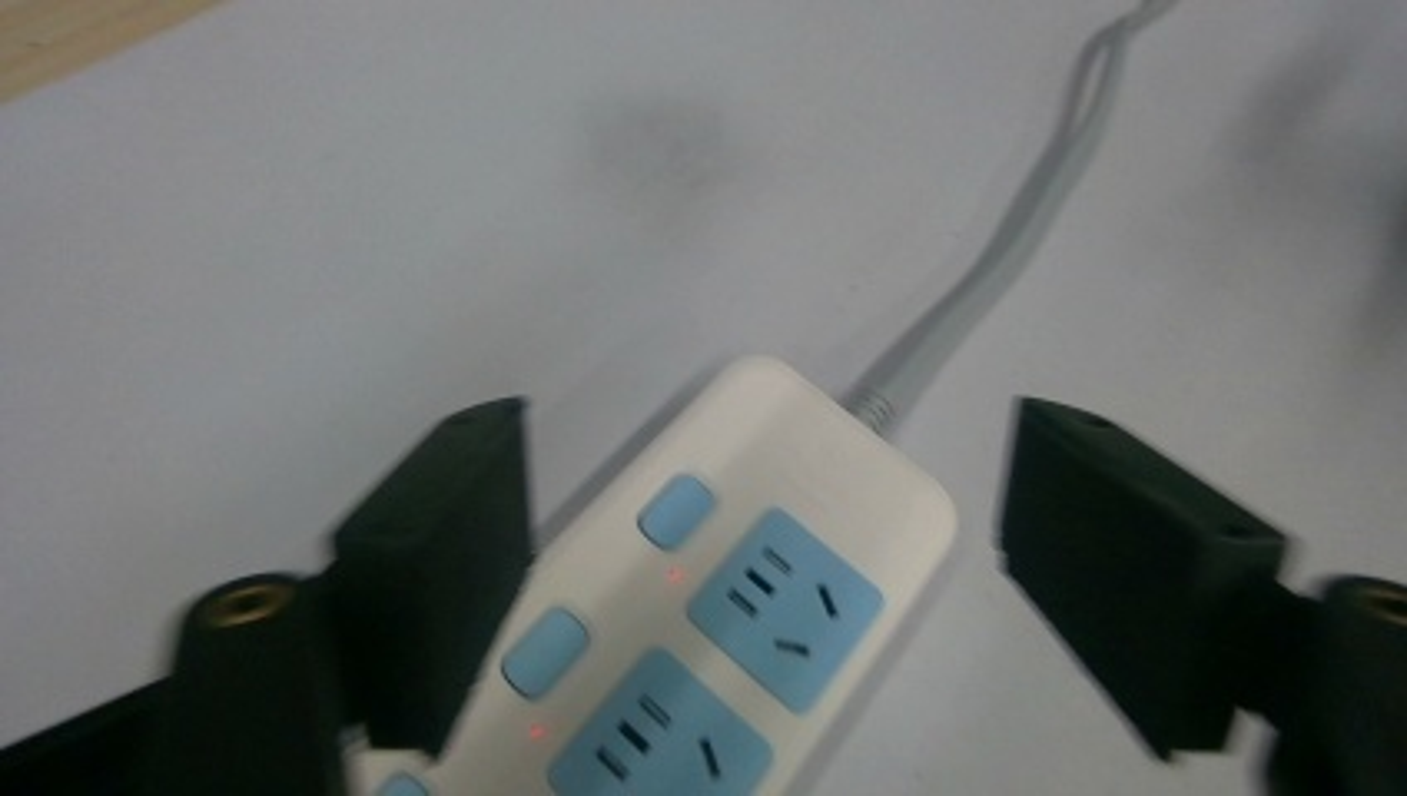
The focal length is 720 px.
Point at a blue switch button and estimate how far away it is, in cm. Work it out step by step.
Pixel: (549, 648)
Endpoints: (513, 685), (576, 622)
Apparent size = sqrt((576 - 513)^2 + (685 - 622)^2) = 89 px
True size ≈ 1.8 cm
Depth = focal length * true size / apparent size = 720 * 1.8 / 89 = 14.6 cm
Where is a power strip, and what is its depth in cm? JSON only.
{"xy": [725, 588], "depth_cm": 16.0}
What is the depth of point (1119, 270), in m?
0.255
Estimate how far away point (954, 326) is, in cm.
23.5
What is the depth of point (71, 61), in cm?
24.1
